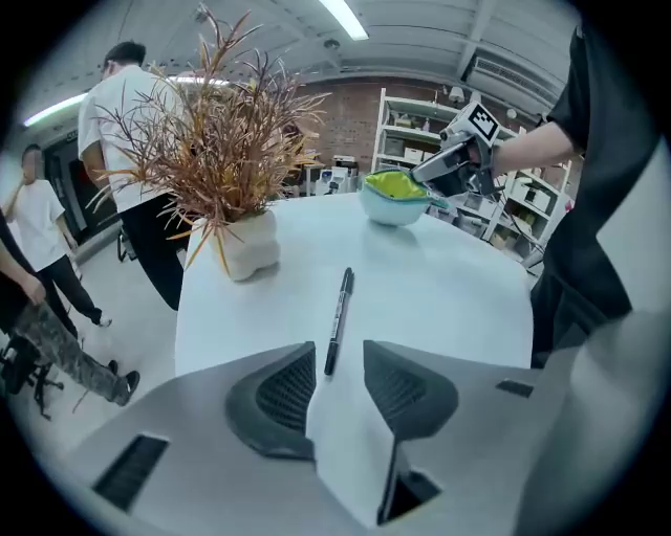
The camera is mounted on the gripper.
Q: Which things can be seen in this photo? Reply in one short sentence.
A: There is a white table with a potted plant, a pen and a pale teal pouch, with people, shelves and gripper jaws around it.
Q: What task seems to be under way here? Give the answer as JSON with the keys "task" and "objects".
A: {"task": "picking up a pen, probably to put it in an open pouch", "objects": ["pen", "pouch"]}
Q: What depth would a depth sensor at the camera report for point (311, 191)? [inches]
A: It's roughly 124.5 inches from the lens.
Q: Which sits closer to the camera, point (401, 267) or point (280, 340), in this frame?
A: Point (280, 340) is closer.
Q: Verify: point (384, 159) has smaller depth from the camera than point (354, 239).
A: no
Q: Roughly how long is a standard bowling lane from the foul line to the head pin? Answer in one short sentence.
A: It is about 18 metres, or 60 feet, long.
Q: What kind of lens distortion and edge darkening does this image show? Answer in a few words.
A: Fisheye distortion with black corners
Q: What's the z-distance of the pen at (338, 315) from the camera? [inches]
A: Looks like 6.4 inches.
